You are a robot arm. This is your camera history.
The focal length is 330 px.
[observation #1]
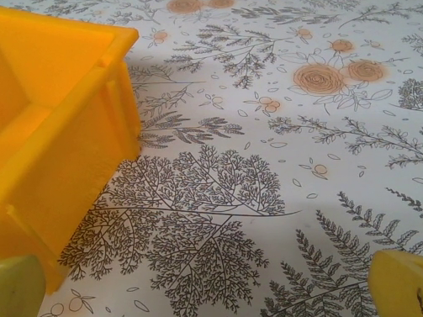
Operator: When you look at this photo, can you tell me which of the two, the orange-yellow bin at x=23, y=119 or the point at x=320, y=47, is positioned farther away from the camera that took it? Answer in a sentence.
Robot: It would be the point at x=320, y=47.
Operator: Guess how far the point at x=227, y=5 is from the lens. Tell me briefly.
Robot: 35.3 centimeters from the camera.
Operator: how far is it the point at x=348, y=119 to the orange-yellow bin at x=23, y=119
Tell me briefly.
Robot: Close to 24.2 centimeters.
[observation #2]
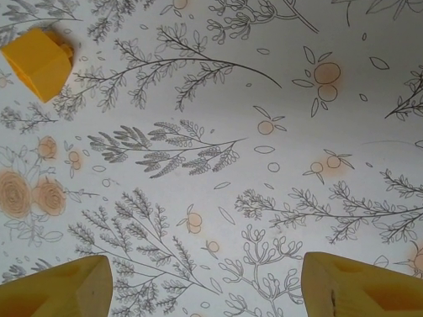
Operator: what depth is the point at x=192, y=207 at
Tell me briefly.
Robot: Roughly 20.9 centimeters.
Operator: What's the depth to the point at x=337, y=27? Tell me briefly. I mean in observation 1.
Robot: Roughly 31.6 centimeters.
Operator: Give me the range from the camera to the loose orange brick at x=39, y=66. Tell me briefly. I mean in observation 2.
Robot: 20.3 centimeters or so.
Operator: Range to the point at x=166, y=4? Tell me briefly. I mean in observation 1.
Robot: Somewhere near 36.0 centimeters.
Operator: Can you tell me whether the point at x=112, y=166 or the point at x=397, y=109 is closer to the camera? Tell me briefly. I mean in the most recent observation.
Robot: Going with the point at x=397, y=109.
